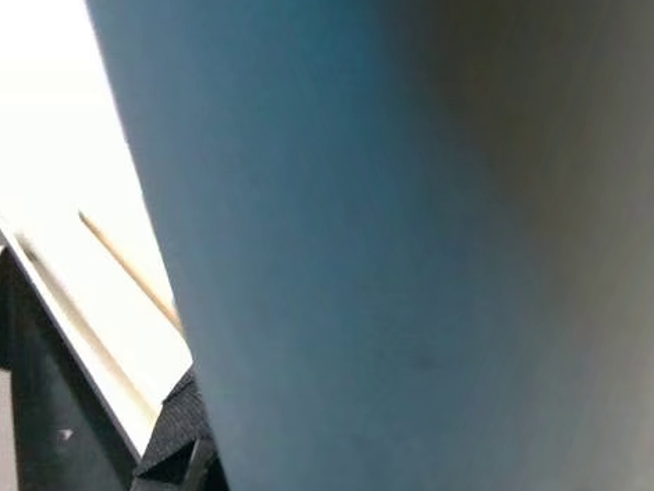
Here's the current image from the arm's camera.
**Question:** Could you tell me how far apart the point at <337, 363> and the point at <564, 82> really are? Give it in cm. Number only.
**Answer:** 3.2

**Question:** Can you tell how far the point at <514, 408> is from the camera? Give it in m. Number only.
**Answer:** 0.055

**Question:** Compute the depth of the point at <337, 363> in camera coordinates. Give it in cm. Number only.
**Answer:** 5.5

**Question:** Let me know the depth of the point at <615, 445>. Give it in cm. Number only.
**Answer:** 5.9

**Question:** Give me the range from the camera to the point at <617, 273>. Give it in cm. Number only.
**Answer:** 5.0

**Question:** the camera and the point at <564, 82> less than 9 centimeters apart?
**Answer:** Yes.

